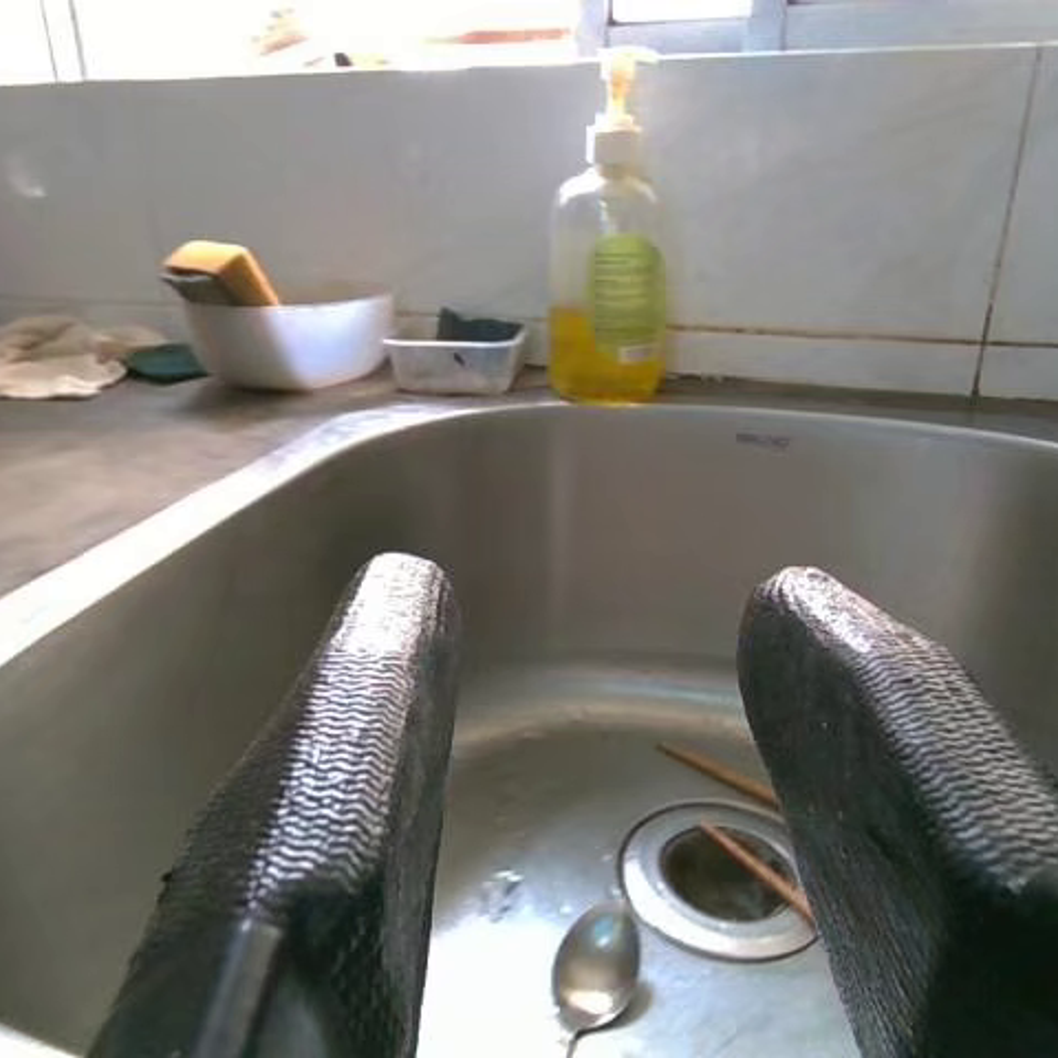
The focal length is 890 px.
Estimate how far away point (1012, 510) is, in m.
0.459
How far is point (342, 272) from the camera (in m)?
0.611
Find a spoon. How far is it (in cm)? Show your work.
Location: (596, 962)
Edge pixels: (552, 970), (638, 970)
Apparent size = 638 - 552 = 86 px
Actual size ≈ 3.6 cm
Distance = focal length * actual size / apparent size = 890 * 3.6 / 86 = 37.3 cm
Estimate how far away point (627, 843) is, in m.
0.464
